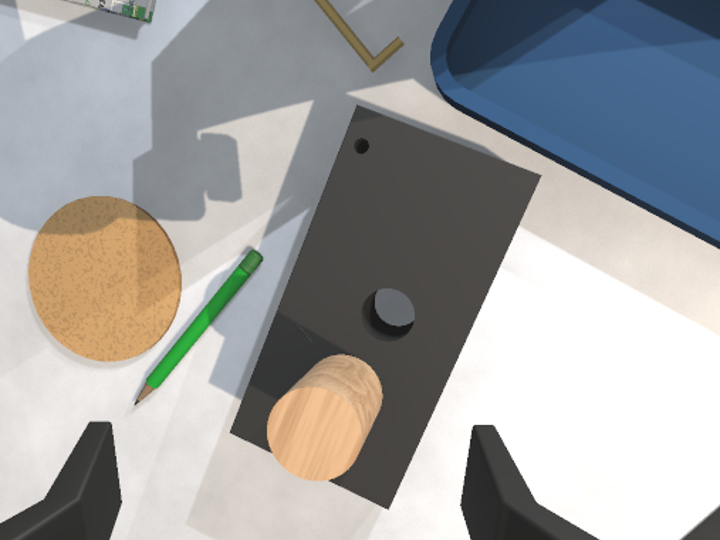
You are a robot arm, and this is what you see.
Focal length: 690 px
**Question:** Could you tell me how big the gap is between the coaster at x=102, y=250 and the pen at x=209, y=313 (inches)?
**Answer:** 0.4

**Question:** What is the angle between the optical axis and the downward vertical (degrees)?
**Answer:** 10

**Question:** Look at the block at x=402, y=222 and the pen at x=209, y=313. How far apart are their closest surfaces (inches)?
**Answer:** 1.0

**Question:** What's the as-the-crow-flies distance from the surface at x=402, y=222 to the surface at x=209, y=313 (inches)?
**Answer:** 5.1

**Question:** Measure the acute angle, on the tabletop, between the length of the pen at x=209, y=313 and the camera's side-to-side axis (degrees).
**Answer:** 49

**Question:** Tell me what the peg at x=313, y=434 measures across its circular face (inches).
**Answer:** 1.5

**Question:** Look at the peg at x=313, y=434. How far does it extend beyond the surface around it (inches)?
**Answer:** 2.5

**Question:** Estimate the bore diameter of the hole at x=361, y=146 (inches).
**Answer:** 0.3

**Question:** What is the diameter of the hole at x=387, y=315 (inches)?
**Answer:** 1.0

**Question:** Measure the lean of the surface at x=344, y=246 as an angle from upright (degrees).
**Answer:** 90

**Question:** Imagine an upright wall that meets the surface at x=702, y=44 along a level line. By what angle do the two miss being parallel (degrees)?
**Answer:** 90

